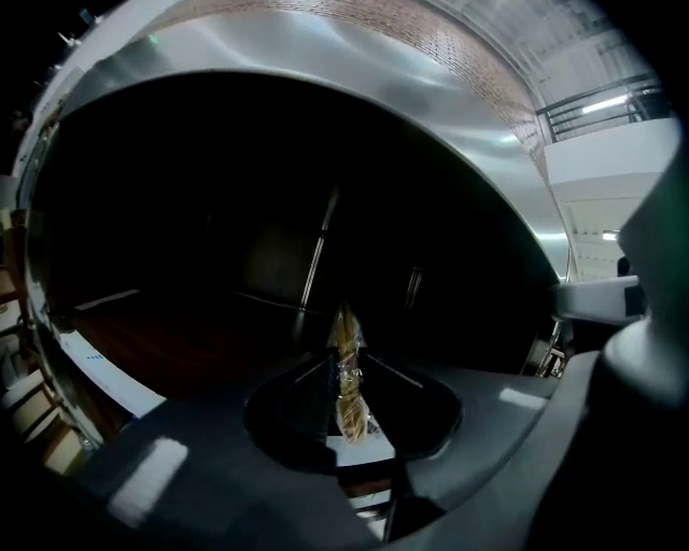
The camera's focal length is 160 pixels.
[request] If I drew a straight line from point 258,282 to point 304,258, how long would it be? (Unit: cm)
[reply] Roughly 15.2 centimeters in a straight line.
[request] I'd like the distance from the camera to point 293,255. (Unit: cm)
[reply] Its depth is about 46.1 centimeters.
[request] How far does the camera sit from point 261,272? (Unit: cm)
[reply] Approximately 44.4 centimeters.
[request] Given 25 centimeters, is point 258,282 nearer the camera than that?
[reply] no
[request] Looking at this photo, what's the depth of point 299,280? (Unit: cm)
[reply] It's roughly 47.4 centimeters from the lens.
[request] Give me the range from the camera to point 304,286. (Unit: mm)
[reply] Looks like 479 millimeters.
